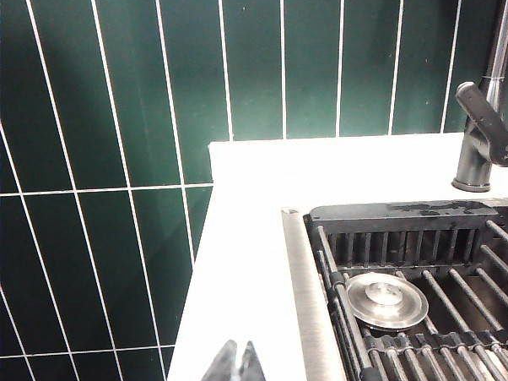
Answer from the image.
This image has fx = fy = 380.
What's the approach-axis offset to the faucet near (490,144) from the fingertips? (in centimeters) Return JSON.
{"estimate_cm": 34.2}
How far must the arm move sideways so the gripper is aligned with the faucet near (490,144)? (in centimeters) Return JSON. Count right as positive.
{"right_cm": 24.3}
